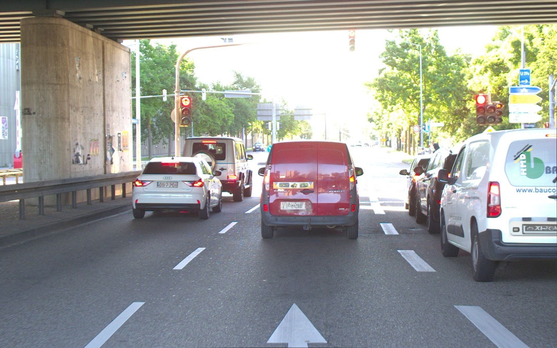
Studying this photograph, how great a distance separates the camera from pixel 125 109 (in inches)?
1214

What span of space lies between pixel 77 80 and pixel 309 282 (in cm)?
1472

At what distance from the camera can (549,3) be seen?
25.7m

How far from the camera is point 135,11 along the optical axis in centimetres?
2626

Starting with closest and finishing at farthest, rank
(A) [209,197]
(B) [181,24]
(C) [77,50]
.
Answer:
1. (A) [209,197]
2. (C) [77,50]
3. (B) [181,24]

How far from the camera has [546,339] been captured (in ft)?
27.9

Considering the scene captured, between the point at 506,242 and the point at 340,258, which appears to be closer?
the point at 506,242

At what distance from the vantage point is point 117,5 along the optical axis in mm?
25376

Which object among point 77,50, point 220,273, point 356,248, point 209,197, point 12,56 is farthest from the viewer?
point 12,56

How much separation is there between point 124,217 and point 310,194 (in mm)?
7252

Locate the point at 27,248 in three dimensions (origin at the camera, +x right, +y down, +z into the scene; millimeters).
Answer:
(-3980, 1244, 15916)

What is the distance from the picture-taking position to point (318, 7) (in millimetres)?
26075

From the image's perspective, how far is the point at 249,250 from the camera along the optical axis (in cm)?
1620

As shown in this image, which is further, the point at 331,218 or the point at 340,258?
the point at 331,218

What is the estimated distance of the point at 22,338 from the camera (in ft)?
27.2

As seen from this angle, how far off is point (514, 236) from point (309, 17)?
690 inches

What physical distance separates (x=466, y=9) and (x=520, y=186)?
1586cm

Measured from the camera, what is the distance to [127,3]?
83.3ft

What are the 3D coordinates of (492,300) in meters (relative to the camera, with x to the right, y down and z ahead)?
(2.36, 1.40, 10.84)

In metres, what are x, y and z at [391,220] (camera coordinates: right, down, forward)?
(2.64, 1.15, 22.89)

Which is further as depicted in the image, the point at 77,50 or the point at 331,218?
the point at 77,50

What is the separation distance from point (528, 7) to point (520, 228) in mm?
16008

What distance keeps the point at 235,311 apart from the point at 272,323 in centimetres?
77
